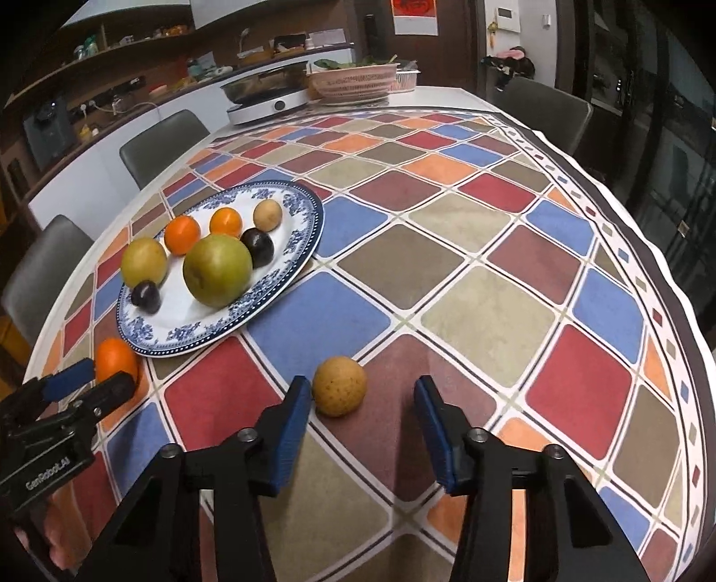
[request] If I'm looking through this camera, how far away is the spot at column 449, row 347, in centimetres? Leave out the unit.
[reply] 14.5
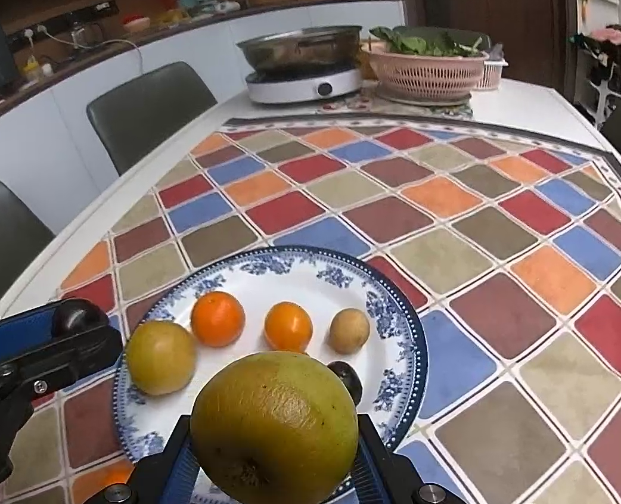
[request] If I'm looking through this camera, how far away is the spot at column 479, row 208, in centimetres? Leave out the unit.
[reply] 35.8
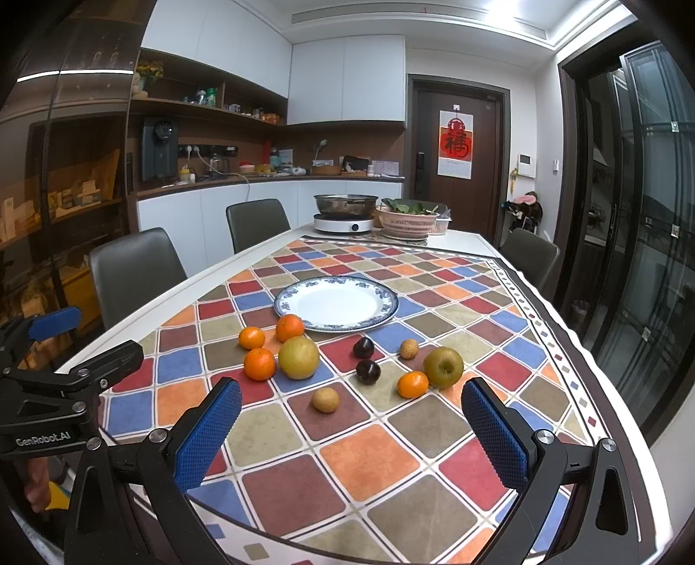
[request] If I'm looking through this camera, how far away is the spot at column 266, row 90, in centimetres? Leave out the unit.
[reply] 152.6
